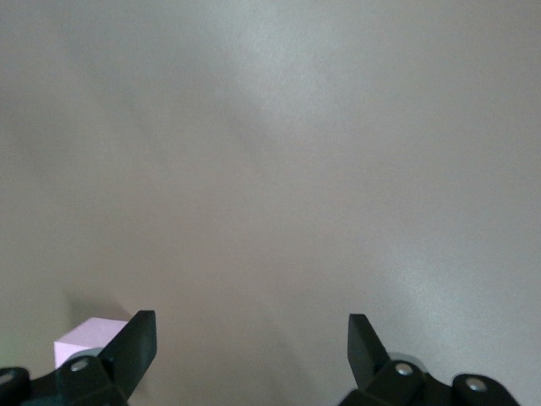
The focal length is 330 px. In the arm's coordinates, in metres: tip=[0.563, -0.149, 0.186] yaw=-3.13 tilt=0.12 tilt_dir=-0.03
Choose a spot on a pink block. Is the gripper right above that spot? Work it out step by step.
Pink block: at (96, 331)
Going straight down, the gripper lands at: (285, 249)
Error right in the picture ≈ -0.208 m
Error up in the picture ≈ -0.089 m
Picture right, in the arm's axes = (cos(yaw), sin(yaw)) = (cos(-3.13), sin(-3.13)) = (-1.000, -0.012)
Picture up, in the arm's axes = (-sin(yaw), cos(yaw)) = (0.012, -1.000)
Move = error right × picture right + error up × picture up = -0.208 × (-1.000, -0.012) + (-0.089) × (0.012, -1.000) = (0.207, 0.091) m
Target = tip + move = (0.563, -0.149) + (0.207, 0.091) = (0.770, -0.058) m
Length of the move = √(0.207² + 0.091²) = 0.226 m
Lined up (within 0.02 m)? 0.226 ≥ 0.02, so no
